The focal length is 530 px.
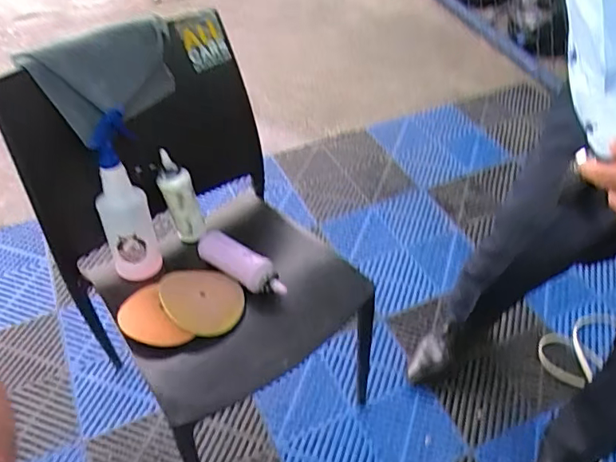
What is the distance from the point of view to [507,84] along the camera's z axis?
2698 millimetres

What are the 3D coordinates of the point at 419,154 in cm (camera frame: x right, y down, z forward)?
(42.4, -29.3, 203.2)

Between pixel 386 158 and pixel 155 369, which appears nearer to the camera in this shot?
pixel 155 369

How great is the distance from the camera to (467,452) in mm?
1231

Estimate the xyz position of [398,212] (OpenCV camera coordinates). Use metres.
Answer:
(0.305, -0.063, 1.800)

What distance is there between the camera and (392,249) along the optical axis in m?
1.70

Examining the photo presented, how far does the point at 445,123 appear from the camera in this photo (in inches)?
83.88

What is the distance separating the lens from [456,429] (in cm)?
126.0

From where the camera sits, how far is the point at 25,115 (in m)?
0.87

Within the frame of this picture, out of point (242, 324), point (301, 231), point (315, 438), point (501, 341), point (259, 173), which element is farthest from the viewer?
point (259, 173)

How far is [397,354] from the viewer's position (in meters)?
1.41

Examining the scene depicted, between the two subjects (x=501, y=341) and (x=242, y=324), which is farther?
(x=501, y=341)

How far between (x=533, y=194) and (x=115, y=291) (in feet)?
2.57

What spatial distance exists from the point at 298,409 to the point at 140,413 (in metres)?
0.40

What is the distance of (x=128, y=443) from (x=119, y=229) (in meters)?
0.59

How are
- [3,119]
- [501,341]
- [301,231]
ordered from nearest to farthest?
[3,119]
[301,231]
[501,341]

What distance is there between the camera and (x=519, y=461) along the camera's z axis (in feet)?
3.93

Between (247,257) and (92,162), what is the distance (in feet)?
1.06

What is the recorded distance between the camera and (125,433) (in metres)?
1.29

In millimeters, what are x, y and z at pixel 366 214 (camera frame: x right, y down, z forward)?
(201, -56, 1829)

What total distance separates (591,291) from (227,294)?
1072 mm

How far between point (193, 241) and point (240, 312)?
24.5 centimetres

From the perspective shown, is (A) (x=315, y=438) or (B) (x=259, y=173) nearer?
(A) (x=315, y=438)
